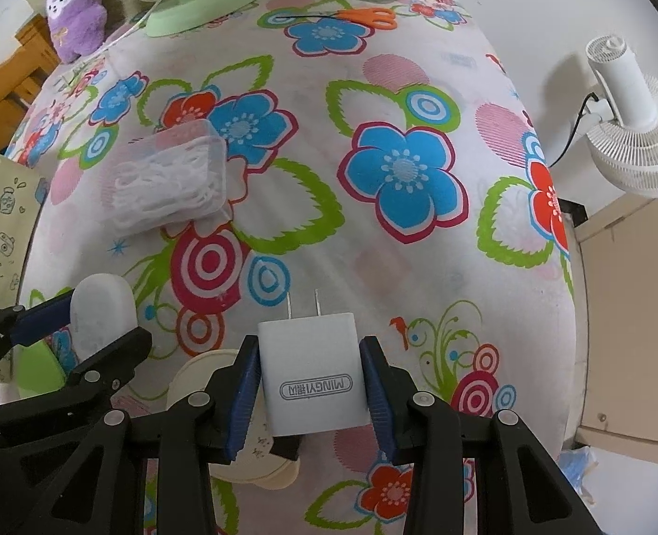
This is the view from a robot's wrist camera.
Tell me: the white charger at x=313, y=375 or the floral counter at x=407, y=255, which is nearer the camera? The white charger is closer.
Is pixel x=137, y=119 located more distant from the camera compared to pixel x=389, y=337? yes
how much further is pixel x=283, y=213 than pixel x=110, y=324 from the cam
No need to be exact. Something like 0.05 meters.
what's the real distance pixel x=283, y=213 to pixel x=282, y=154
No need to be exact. Best guess: 0.04 meters.
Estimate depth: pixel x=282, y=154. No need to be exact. The camera is 0.17 meters from pixel x=282, y=154.
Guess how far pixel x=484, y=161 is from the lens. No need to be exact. 0.17 meters from the camera.
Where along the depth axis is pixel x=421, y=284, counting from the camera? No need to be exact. Somewhere near 0.15 meters.
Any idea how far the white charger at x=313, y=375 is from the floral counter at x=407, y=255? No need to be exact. About 0.08 meters.
